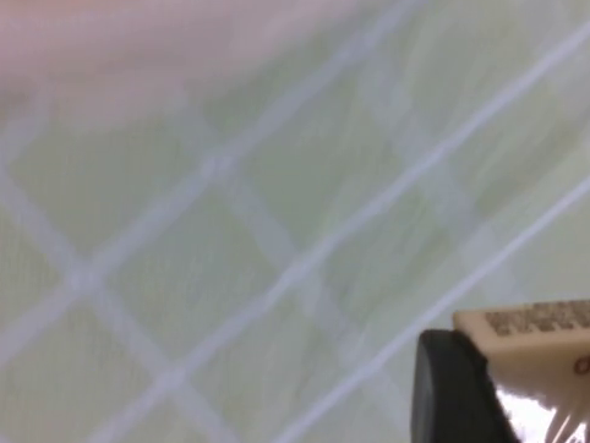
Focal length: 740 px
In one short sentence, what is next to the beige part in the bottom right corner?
A black piece is next to the beige part, on its left side.

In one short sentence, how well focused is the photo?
Most of the photo is blurry, while the part at the bottom right corner is somewhat sharper.

Compute the depth of the spot at (x=575, y=371) in camera coordinates. Measure in mm. Return JSON.
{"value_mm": 106}

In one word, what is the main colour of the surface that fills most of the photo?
Green

Distance from camera to pixel (x=284, y=23): does it exceed 500 mm? Return JSON.
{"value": false}

Depth reading at the grid mat at (x=196, y=269) (mm)? Return JSON.
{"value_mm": 223}

